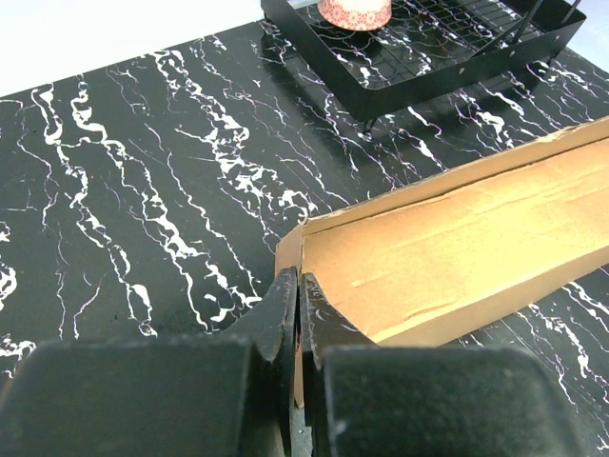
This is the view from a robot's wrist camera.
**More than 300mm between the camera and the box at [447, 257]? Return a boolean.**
false

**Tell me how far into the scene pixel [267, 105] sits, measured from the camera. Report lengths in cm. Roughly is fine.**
roughly 49cm

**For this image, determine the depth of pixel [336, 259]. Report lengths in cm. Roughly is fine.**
roughly 19cm

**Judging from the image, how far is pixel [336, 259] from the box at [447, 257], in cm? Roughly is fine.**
roughly 6cm

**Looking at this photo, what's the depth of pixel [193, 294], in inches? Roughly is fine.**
roughly 14in

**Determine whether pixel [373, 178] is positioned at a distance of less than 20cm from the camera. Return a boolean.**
false

